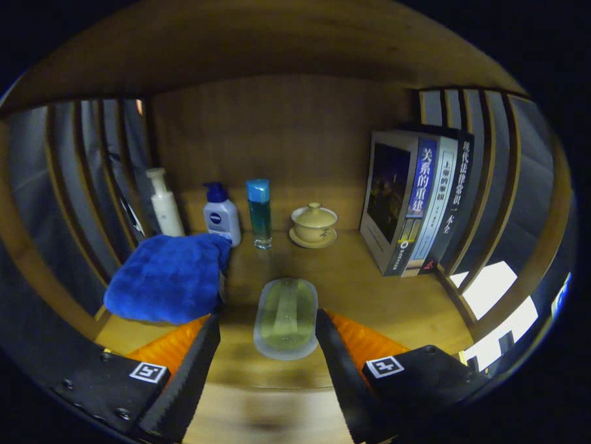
The estimated depth of the countertop at (366, 282) from the camera is 28.1cm.
The distance from the camera to the point at (313, 100) comes out to 30.8cm.
The camera sees the blue towel at (168, 278) at a depth of 20.8cm.
